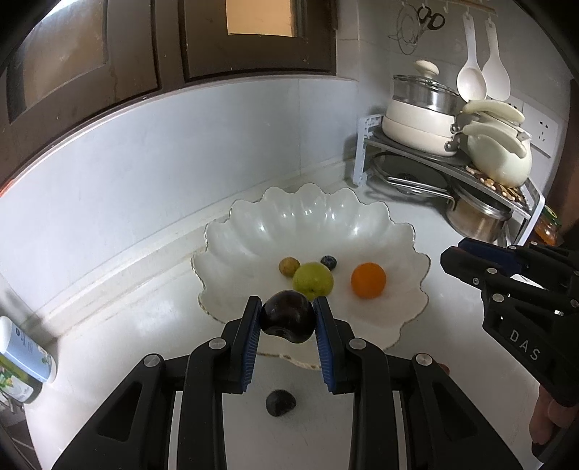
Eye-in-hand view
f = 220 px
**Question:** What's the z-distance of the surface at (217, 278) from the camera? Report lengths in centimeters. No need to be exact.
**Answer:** The depth is 26 cm.

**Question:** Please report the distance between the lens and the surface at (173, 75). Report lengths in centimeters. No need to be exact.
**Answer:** 23 cm or so.

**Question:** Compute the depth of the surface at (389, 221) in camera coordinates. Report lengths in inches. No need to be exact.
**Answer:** I'd estimate 12 in.

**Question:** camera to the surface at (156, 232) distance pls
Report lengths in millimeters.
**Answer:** Its depth is about 300 mm.

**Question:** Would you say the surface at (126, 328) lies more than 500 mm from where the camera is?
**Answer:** no

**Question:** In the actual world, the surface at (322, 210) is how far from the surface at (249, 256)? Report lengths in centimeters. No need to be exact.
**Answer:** Looks like 14 cm.

